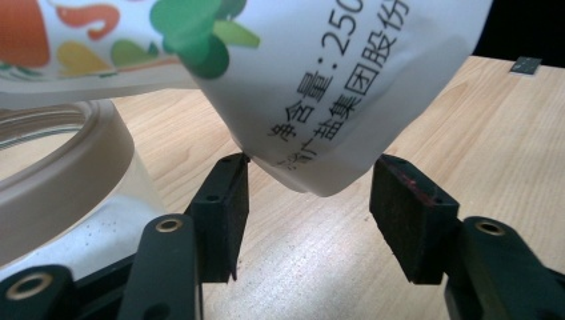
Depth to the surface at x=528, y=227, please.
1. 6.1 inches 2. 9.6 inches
1
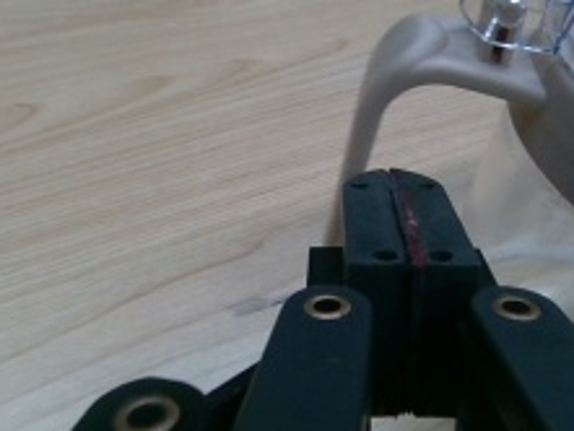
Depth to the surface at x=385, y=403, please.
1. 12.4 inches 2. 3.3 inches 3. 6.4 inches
2
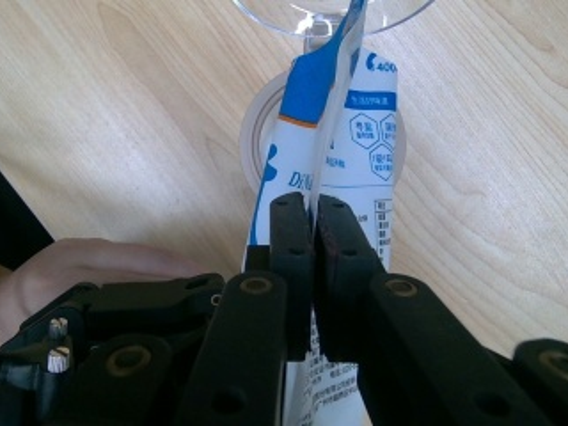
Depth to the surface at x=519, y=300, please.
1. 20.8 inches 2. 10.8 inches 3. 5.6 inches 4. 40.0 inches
2
